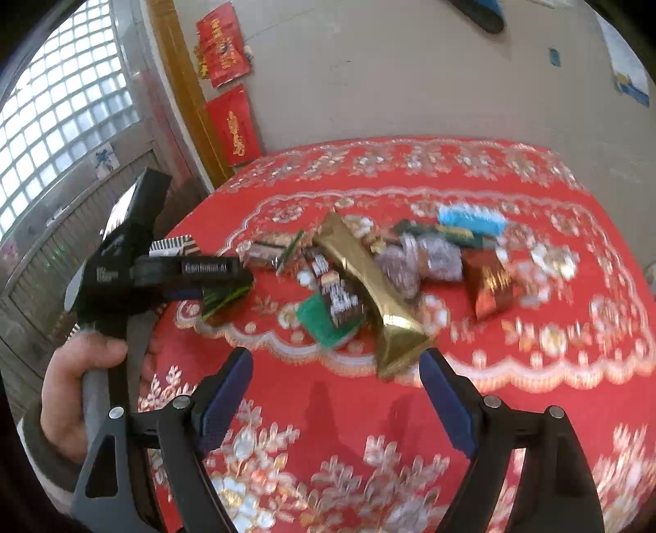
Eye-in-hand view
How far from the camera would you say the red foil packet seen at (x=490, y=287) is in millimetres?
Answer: 168 millimetres
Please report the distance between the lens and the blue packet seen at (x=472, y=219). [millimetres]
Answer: 243 millimetres
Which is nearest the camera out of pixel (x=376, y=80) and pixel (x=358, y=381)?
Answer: pixel (x=358, y=381)
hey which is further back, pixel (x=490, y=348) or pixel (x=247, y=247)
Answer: pixel (x=247, y=247)
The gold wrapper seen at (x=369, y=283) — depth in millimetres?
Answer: 187 millimetres
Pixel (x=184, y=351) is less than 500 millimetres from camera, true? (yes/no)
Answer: yes
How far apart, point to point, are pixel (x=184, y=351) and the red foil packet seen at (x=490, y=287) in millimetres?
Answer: 294 millimetres
